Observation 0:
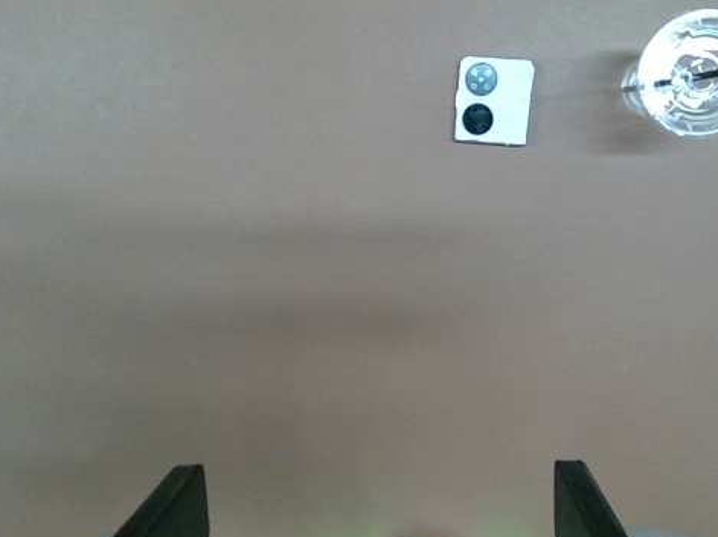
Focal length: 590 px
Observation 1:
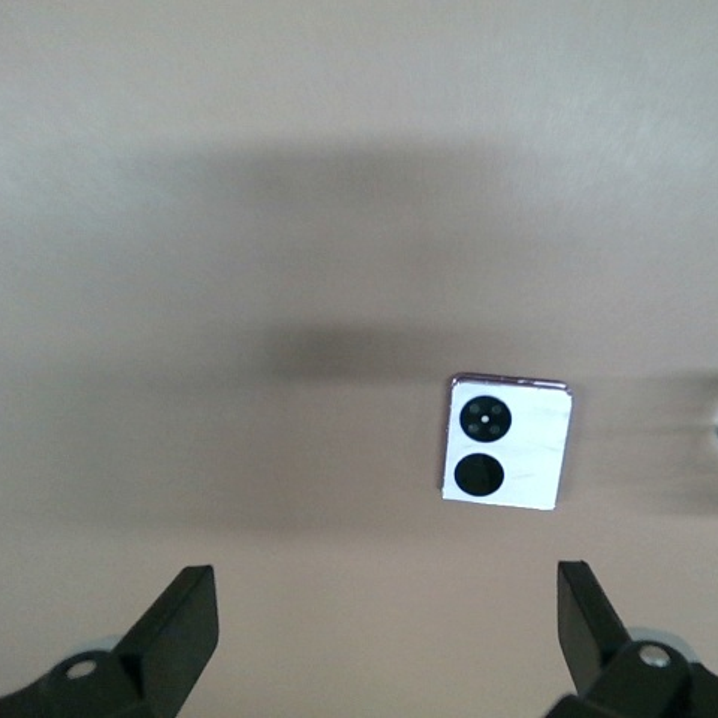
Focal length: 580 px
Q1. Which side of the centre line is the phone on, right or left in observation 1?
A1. right

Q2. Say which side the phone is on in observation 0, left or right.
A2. right

